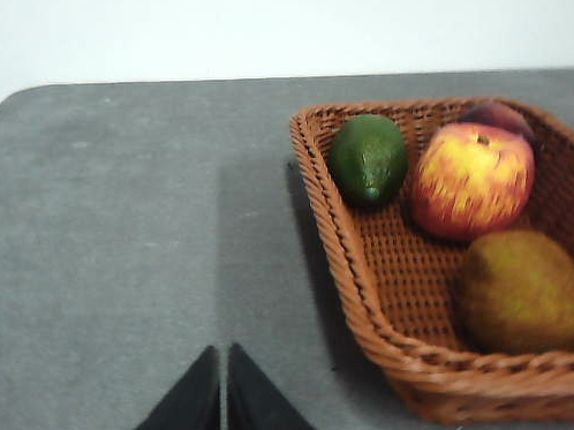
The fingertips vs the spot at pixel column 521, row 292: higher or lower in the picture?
lower

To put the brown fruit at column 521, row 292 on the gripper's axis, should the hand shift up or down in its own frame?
down

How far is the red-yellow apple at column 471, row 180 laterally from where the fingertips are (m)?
right by 0.143 m

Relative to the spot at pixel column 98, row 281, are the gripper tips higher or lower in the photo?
lower

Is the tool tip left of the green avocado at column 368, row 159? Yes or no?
yes

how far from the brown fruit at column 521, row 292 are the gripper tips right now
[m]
0.178 m

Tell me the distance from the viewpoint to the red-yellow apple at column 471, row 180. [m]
0.307 m

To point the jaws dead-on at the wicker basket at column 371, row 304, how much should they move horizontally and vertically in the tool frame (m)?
right by 0.062 m and down by 0.036 m

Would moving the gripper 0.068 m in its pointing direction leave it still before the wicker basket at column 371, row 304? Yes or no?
yes

